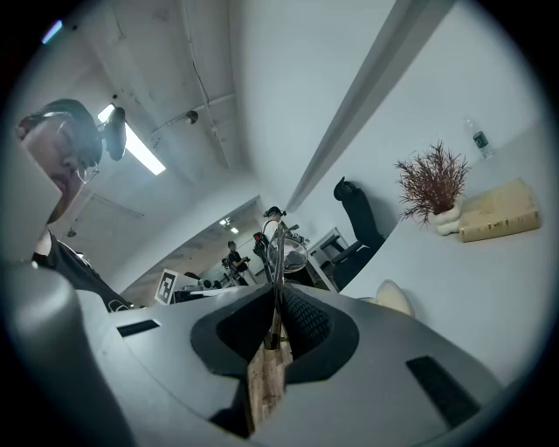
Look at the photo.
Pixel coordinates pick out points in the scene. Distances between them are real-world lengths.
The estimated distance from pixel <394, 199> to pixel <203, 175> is 340.4 centimetres.
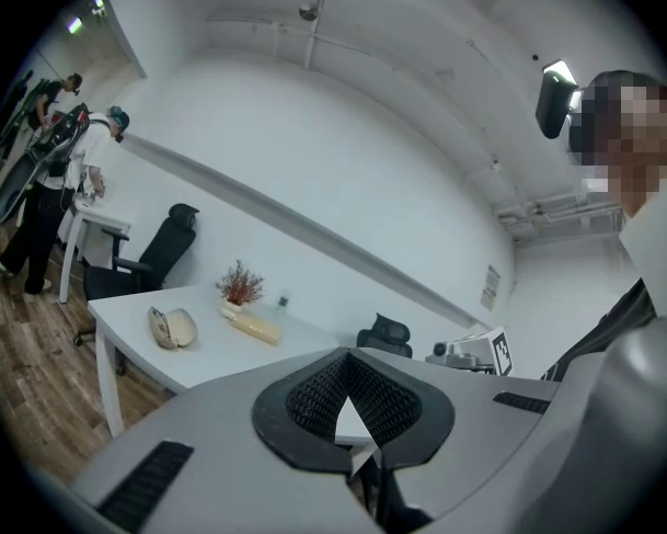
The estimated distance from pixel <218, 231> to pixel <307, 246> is 72.3 centimetres.
